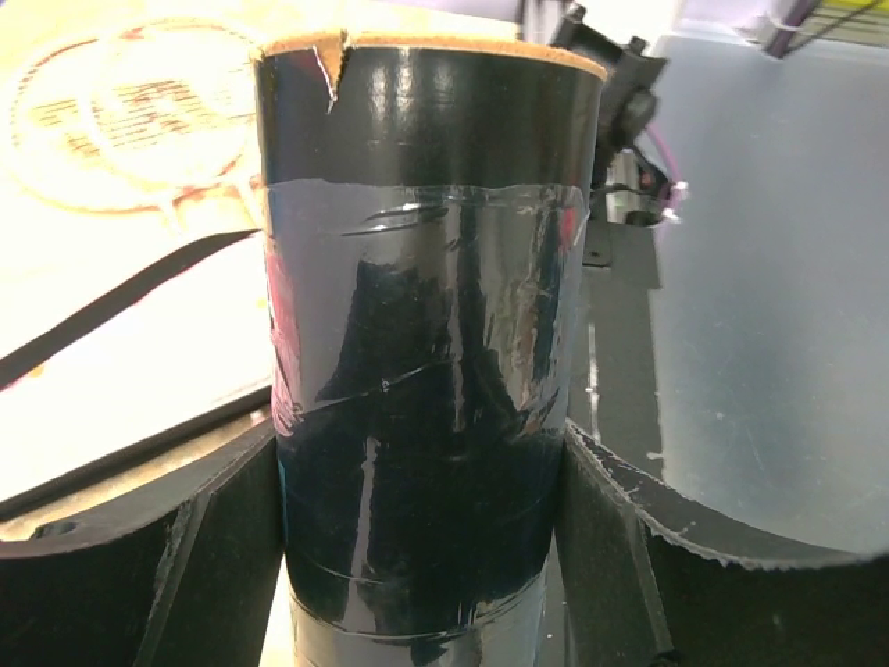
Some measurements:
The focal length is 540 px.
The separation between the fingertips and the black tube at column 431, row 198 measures 3.2 inches.
